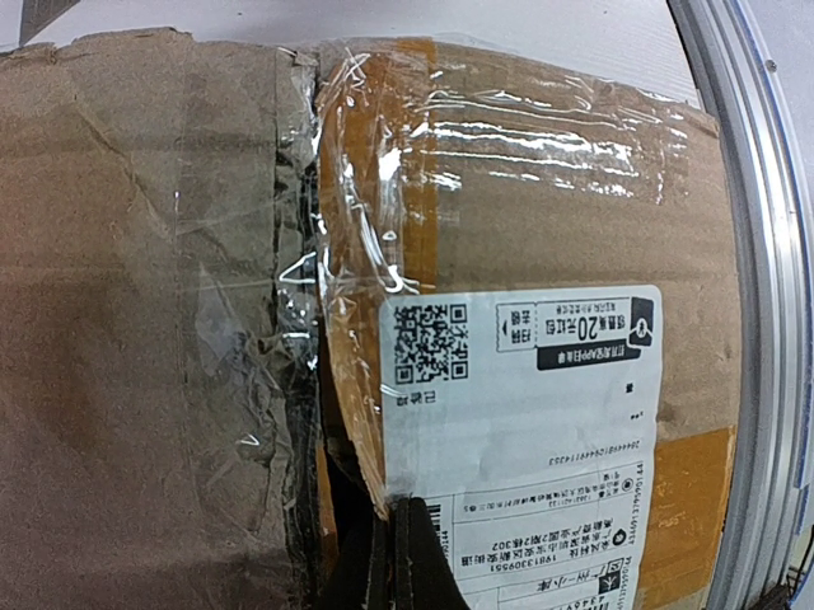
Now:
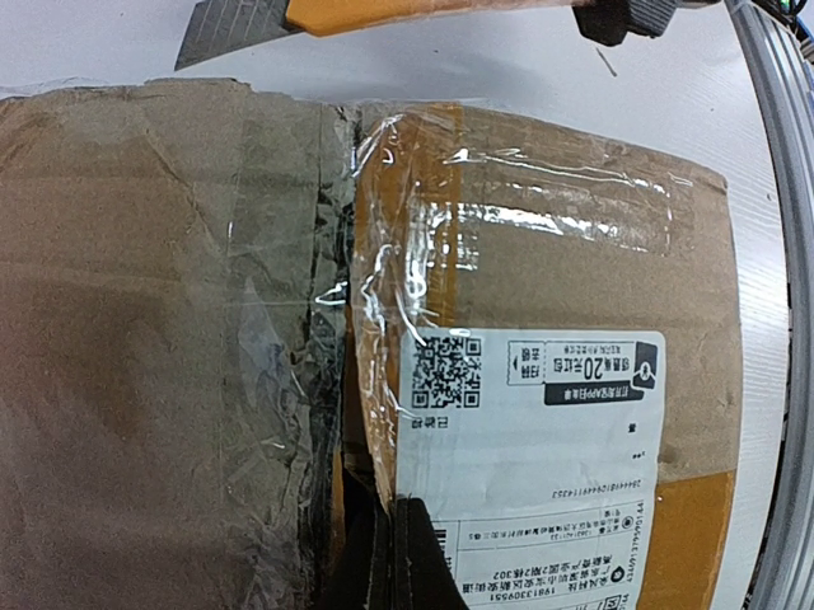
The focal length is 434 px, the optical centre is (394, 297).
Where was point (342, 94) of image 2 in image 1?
hidden
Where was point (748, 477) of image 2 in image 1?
hidden
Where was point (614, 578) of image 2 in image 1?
moved
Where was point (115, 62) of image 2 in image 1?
out of view
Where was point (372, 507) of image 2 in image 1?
on the gripper
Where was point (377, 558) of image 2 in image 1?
on the gripper
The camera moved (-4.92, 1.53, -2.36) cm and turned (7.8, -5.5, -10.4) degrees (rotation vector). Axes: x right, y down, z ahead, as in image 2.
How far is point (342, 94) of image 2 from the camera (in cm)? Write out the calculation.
Same point in image 1: hidden, so can't triangulate
Depth ~ 17.8 cm
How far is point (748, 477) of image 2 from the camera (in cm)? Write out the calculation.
Same point in image 1: hidden, so can't triangulate
Depth ~ 18.6 cm
